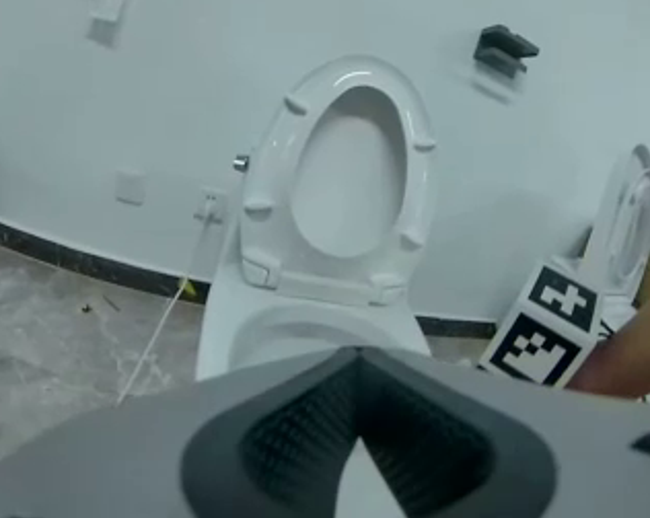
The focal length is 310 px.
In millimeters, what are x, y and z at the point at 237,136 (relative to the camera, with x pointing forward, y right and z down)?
(811, -250, -333)

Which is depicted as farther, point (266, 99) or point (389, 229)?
point (266, 99)

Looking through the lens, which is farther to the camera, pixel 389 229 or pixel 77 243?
pixel 77 243

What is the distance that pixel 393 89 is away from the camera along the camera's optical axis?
50.7cm

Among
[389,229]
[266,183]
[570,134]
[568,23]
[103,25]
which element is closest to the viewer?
[266,183]

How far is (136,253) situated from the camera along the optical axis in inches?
37.42

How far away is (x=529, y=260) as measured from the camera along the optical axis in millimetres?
1136

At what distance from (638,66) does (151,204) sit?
1.987 m

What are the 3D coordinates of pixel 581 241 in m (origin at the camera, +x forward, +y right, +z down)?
(1.138, 1.149, -0.034)

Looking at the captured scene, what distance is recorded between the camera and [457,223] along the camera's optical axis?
1.018m

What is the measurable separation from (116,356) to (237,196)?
556 mm

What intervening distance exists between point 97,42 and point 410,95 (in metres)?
0.866

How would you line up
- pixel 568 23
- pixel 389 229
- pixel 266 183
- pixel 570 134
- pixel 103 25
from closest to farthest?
pixel 266 183
pixel 389 229
pixel 103 25
pixel 568 23
pixel 570 134

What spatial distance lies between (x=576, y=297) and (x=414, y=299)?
0.969m

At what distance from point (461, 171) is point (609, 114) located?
767 mm

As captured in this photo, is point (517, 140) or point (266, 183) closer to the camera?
point (266, 183)

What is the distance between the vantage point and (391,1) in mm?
660

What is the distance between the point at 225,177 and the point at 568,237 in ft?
4.521

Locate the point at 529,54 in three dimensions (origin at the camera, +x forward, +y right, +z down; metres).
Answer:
(0.686, 0.619, -0.605)

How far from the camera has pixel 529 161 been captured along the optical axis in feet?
3.063

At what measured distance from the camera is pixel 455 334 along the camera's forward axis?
1239 millimetres

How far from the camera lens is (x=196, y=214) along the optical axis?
908 millimetres

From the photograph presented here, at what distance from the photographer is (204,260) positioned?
3.216 feet
